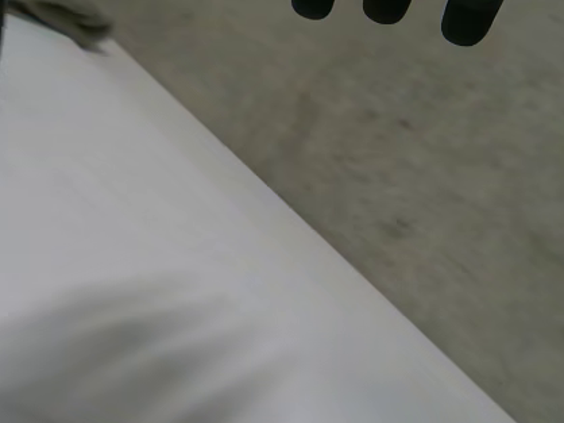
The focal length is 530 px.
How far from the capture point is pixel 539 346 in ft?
1.93

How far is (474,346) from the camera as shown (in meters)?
0.61

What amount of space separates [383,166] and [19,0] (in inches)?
18.98

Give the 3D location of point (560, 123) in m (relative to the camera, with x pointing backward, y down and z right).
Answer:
(-0.583, -0.091, 0.286)

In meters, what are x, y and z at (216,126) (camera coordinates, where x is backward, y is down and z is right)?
(-0.733, -0.118, -0.092)

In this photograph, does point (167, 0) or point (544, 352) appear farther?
point (167, 0)

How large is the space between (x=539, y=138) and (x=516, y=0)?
152mm

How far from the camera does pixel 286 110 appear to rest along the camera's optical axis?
0.70m

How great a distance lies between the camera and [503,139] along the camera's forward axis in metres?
0.60

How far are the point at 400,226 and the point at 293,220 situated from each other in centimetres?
12.4

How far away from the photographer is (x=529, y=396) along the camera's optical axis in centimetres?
59.0

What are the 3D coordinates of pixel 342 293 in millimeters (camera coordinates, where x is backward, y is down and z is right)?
(-542, 82, 58)

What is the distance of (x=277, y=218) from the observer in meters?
0.60

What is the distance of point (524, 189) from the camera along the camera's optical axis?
595mm

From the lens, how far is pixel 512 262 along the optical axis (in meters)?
0.60

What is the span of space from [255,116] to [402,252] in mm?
256

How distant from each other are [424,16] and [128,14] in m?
0.44

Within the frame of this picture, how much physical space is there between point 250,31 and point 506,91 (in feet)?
1.08

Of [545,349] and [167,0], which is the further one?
[167,0]

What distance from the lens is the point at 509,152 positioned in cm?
60.0
